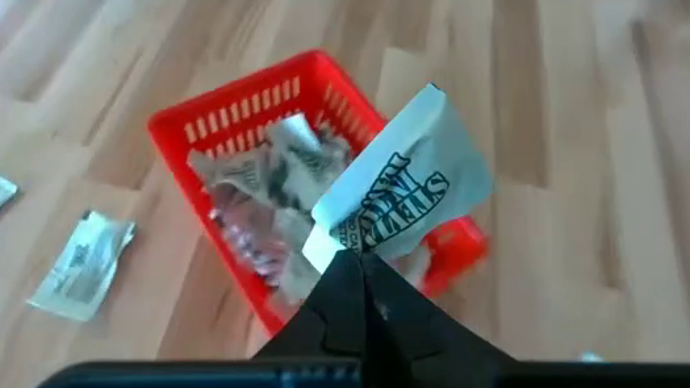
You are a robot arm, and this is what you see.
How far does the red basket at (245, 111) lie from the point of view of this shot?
25.6 cm
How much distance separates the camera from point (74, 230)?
24.1 cm
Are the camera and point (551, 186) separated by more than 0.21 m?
Yes
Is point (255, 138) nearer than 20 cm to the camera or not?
No
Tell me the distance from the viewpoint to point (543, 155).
32.6 cm
